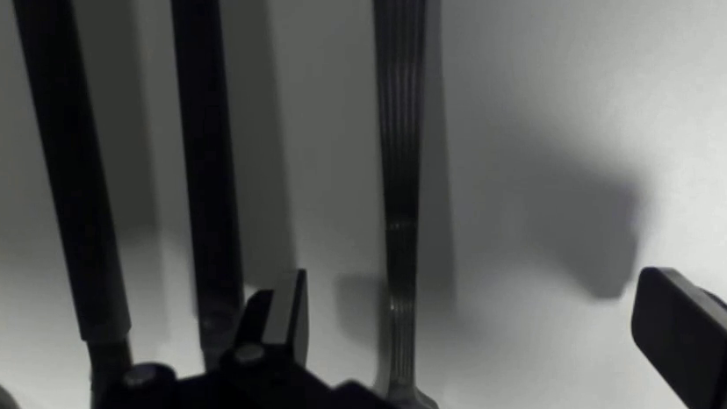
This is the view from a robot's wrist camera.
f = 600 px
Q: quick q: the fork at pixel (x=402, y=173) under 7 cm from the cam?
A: No.
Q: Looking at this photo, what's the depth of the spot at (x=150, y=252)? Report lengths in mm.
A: Roughly 161 mm.
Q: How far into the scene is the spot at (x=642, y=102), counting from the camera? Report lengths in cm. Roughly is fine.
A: 15 cm from the camera.
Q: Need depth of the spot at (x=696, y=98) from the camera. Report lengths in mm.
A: About 150 mm from the camera.
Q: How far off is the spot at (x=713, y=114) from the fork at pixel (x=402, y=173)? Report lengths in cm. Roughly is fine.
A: Looks like 8 cm.
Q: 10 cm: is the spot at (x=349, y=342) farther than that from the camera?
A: Yes.
